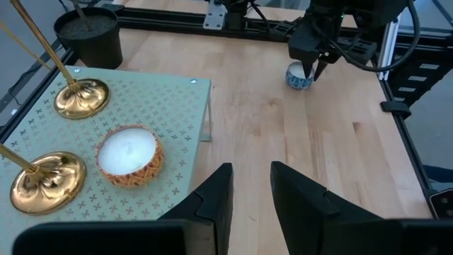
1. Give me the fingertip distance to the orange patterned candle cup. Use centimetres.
Around 15.2 centimeters.
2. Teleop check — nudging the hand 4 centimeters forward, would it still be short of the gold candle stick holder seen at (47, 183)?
Yes.
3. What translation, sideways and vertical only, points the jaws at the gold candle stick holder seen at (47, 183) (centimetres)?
Left 18.3 centimeters, down 6.7 centimeters.
